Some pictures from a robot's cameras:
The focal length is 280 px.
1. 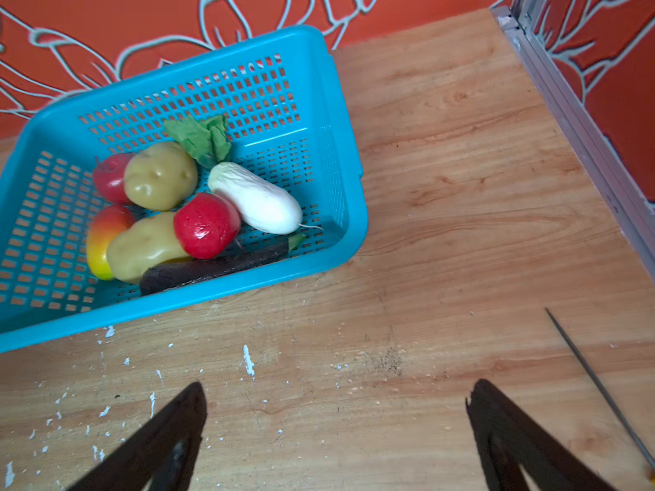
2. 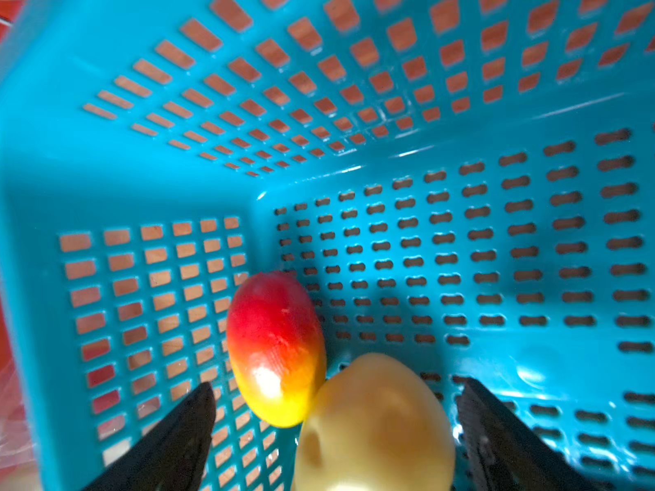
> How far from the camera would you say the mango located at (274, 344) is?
0.128 m
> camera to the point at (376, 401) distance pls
0.111 m
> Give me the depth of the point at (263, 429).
0.172 m
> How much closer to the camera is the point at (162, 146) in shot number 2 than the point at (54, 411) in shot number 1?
0.188 m
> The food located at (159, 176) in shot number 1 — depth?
0.323 m
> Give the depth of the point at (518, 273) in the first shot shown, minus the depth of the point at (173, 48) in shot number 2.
0.180 m
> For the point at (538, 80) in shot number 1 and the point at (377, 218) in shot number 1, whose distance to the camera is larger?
The point at (538, 80) in shot number 1
